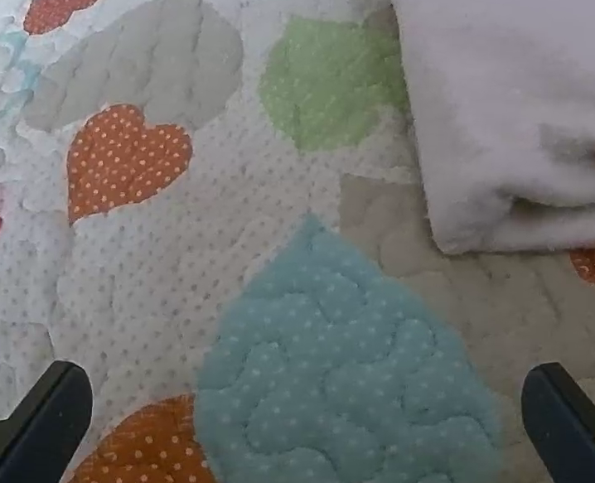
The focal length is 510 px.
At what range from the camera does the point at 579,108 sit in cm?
15.2

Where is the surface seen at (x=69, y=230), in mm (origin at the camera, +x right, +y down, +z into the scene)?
(-82, -3, 172)

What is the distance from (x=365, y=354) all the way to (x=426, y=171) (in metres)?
0.065

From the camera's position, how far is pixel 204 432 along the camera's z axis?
13.2 cm

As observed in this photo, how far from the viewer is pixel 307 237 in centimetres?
16.7

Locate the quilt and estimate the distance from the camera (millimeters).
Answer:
(0,192), 183 millimeters

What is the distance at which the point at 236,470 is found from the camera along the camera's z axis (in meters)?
0.126

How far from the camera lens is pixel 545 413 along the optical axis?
9.4 centimetres

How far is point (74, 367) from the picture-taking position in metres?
0.103

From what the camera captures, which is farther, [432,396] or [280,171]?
[280,171]

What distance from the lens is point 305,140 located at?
19.4cm

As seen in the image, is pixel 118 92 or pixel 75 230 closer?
pixel 75 230

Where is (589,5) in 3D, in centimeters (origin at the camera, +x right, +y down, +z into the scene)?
(13.3, -10.6, 18.7)

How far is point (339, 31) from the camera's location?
0.237 m

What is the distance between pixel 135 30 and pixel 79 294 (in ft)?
0.539

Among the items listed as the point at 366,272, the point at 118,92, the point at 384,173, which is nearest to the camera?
the point at 366,272

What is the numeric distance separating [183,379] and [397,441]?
62mm

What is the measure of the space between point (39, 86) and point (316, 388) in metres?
0.202
